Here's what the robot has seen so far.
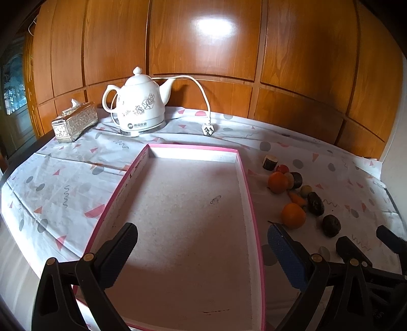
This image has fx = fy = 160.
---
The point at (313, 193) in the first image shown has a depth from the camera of 23.3 centimeters.
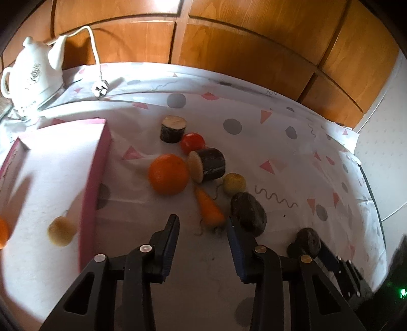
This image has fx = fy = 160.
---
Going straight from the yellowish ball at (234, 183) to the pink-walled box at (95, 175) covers 14.3 centimeters.
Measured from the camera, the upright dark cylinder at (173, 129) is 17.9 centimeters away.
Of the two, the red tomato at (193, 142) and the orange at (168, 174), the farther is the red tomato.
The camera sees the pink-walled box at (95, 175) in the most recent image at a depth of 12.9 centimeters.
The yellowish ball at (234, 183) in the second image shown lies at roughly 16.1 centimeters from the camera.
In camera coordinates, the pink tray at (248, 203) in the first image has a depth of 20.2 centimeters.
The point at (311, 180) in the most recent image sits 22.9 centimeters from the camera.
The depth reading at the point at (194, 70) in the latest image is 30.5 centimeters.
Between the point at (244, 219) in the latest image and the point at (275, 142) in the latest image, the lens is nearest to the point at (244, 219) in the latest image.
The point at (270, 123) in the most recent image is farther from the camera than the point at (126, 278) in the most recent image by 21.3 centimeters.
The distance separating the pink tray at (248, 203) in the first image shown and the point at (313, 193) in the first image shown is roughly 14.4 centimeters.
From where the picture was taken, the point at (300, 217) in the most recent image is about 17.8 centimeters away.
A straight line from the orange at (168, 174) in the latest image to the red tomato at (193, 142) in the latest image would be 6.1 centimeters long.
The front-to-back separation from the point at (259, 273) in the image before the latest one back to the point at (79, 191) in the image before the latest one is 10.6 centimeters.
